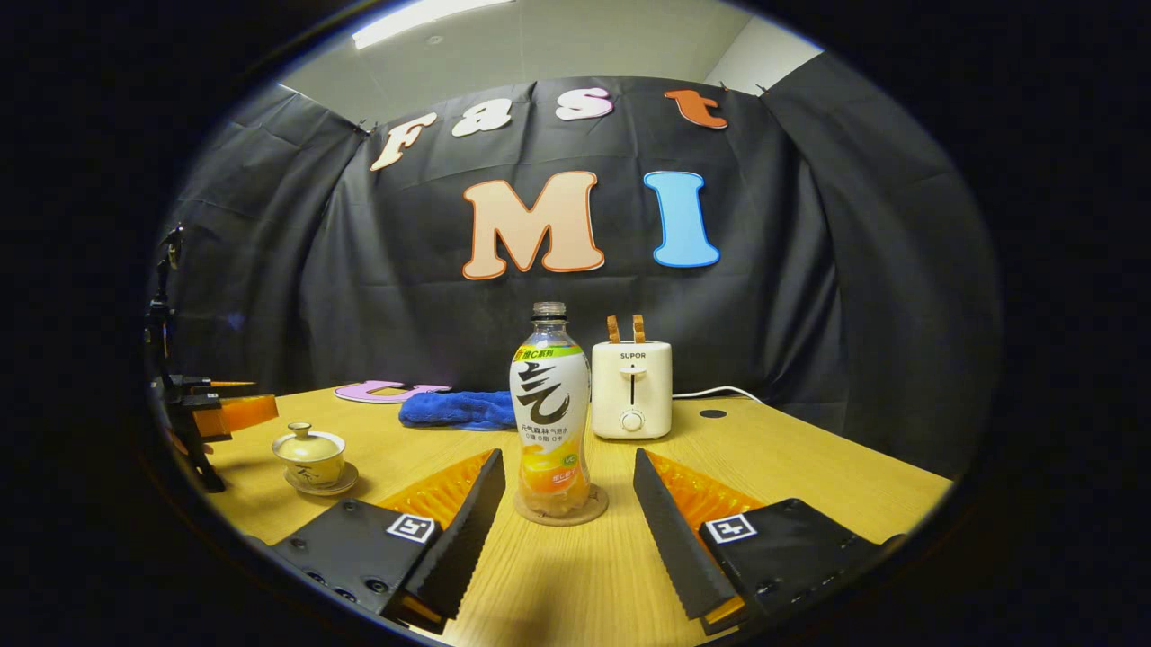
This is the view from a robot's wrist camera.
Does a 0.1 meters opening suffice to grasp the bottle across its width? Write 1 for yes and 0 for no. 1
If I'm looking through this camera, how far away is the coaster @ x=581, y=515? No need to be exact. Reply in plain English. Roughly 0.22 meters.
